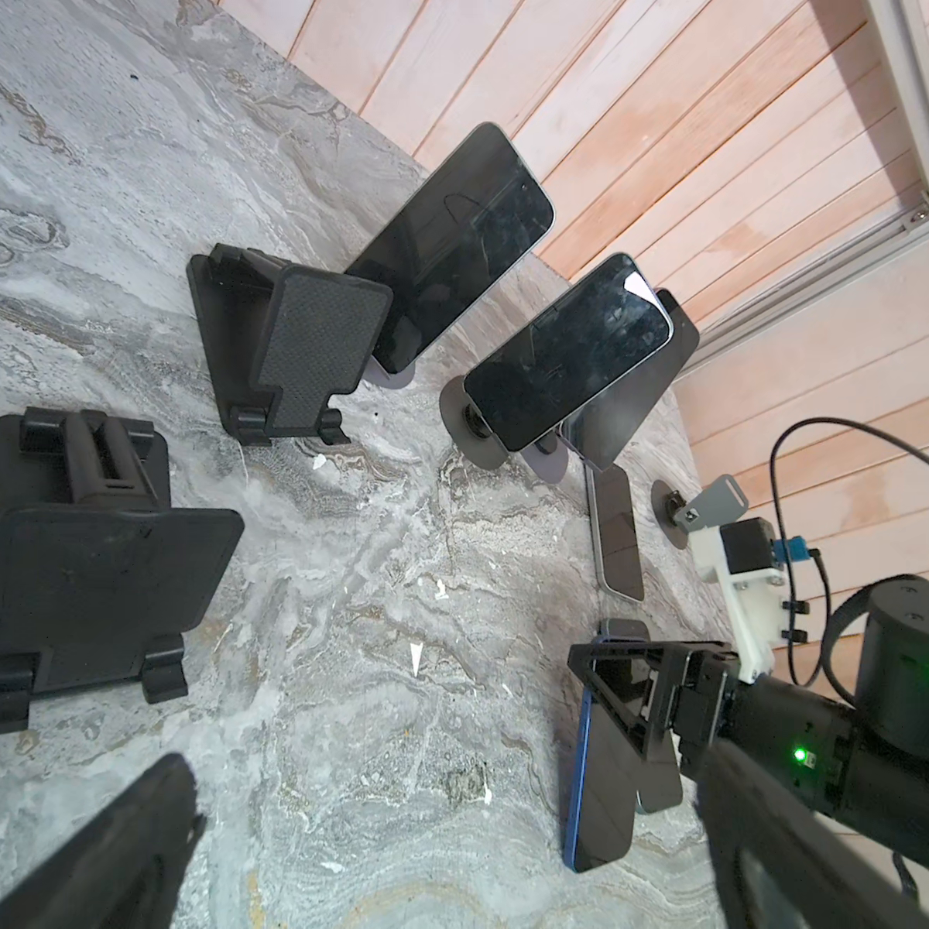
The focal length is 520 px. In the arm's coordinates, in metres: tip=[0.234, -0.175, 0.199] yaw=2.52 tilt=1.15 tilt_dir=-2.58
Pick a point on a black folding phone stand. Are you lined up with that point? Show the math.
Black folding phone stand: pixel (101, 566)
Spot straight below the gripper: (151, 803)
Error right in the picture ≈ -0.051 m
Error up in the picture ≈ 0.061 m
Picture right, in the arm's axes = (cos(yaw), sin(yaw)) = (cos(2.52), sin(2.52)) = (-0.813, 0.582)
Picture up, in the arm's axes = (-sin(yaw), cos(yaw)) = (-0.582, -0.813)
Move = error right * picture right + error up * picture up = -0.051 * (-0.813, 0.582) + 0.061 * (-0.582, -0.813) = (0.006, -0.079) m
New position = tip + move = (0.234, -0.175) + (0.006, -0.079) = (0.240, -0.254) m
Length of the move = sqrt(0.006^2 + (-0.079)^2) = 0.079 m
Lined up (within 0.02 m)? 0.079 >= 0.02, so no
